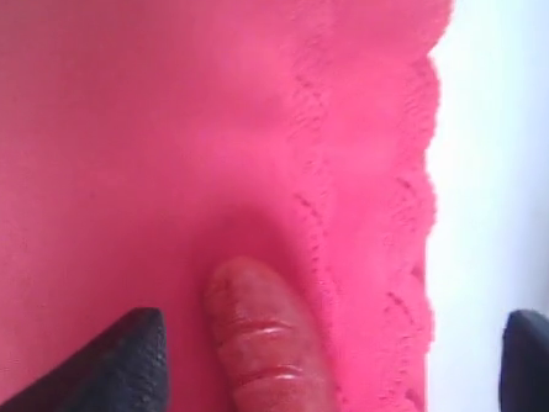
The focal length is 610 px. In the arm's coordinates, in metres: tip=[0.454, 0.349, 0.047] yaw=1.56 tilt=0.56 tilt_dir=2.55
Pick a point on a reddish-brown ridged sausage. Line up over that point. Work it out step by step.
Reddish-brown ridged sausage: pixel (265, 387)
Going straight down, the gripper lands at: (276, 323)
Gap right in the image ≈ -0.002 m
Gap up in the image ≈ -0.017 m
Image right, in the arm's axes = (cos(yaw), sin(yaw)) = (cos(1.56), sin(1.56)) = (0.011, 1.000)
Image up, in the arm's axes = (-sin(yaw), cos(yaw)) = (-1.000, 0.011)
Move = gap right × image right + gap up × image up = -0.002 × (0.011, 1.000) + (-0.017) × (-1.000, 0.011) = (0.017, -0.002) m
New position = tip + move = (0.454, 0.349) + (0.017, -0.002) = (0.471, 0.347) m
Length of the move = √(0.017² + (-0.002)²) = 0.017 m
Already lined up (within 0.02 m)? 0.017 < 0.02, so yes
